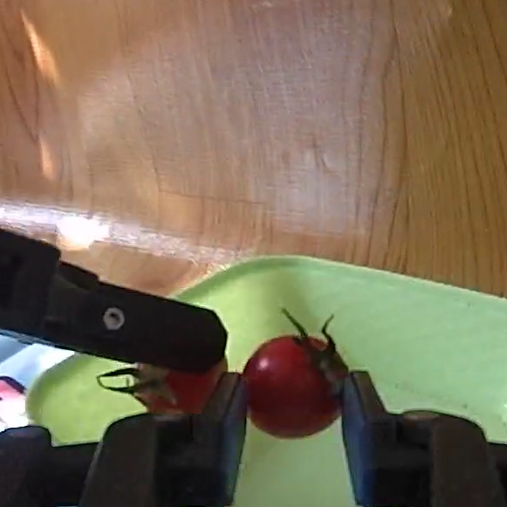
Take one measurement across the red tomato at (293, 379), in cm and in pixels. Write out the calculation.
Actual span ≈ 2.6 cm
Edge pixels: (282, 437), (304, 328)
Span in pixels = √((304 - 282)² + (437 - 328)²) = 111 px
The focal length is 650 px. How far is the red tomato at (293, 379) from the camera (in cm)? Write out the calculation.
Depth = focal length × actual span / span in pixels = 650 × 2.6 / 111 = 15.2 cm
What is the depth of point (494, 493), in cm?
7.5
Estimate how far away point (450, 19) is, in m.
0.296
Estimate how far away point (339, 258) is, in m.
0.394
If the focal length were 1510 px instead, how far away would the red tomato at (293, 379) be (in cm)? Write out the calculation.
Depth = focal length × actual span / span in pixels = 1510 × 2.6 / 111 = 35.4 cm
